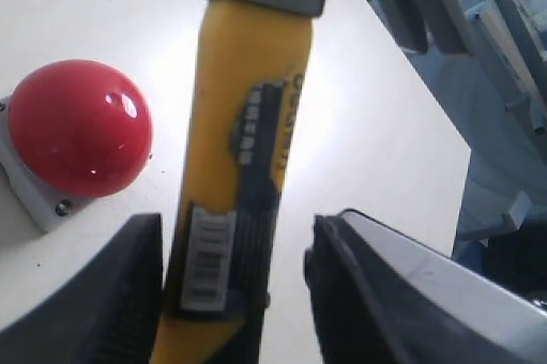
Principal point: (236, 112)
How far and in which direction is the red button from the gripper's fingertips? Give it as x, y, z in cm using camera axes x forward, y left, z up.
[17.3, 8.8, 2.3]
